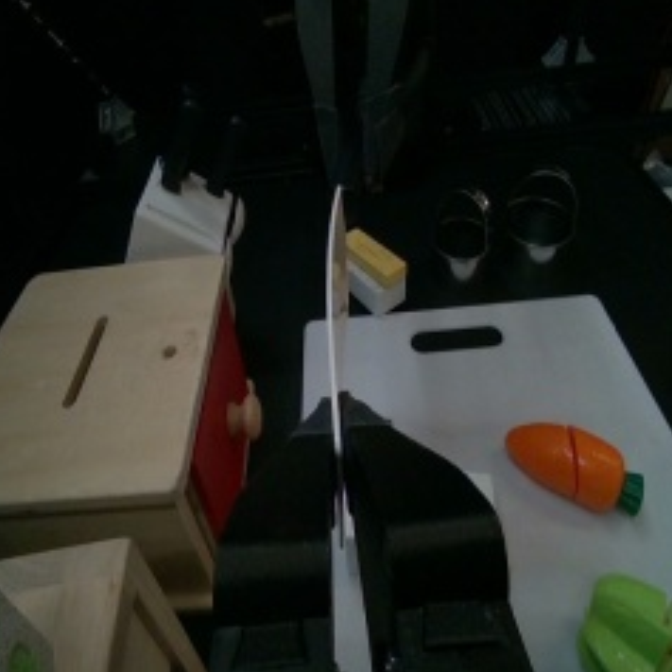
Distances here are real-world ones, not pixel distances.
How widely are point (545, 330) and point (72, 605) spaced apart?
38.1 cm

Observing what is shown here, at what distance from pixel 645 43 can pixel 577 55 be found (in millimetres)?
83

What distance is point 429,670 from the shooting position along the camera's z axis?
6.6 cm

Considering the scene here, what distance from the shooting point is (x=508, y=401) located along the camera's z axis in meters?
0.355

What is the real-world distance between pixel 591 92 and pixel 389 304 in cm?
42.3

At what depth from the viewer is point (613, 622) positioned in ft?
0.781

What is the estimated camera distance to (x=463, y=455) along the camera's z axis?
0.329 m

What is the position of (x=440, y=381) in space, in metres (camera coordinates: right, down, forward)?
(0.088, 0.028, 0.373)

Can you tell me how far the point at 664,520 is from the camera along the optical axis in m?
0.288

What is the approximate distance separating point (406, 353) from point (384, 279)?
2.27 inches

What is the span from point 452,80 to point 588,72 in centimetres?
18.0

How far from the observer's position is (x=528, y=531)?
11.42 inches

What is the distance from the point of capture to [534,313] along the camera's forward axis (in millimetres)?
414

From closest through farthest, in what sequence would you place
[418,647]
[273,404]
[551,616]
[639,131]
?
1. [418,647]
2. [551,616]
3. [273,404]
4. [639,131]

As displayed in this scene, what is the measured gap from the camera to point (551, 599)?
264mm

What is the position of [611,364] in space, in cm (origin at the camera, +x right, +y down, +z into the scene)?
(22.7, 1.8, 37.0)

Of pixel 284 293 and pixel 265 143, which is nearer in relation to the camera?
pixel 284 293

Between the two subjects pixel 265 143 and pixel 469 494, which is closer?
pixel 469 494

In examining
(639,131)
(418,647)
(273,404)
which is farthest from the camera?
(639,131)

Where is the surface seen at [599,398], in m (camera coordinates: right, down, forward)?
(0.206, 0.036, 0.350)

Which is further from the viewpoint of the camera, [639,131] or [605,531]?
[639,131]

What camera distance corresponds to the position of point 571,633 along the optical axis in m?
0.254

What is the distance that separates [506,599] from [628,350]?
1.242ft
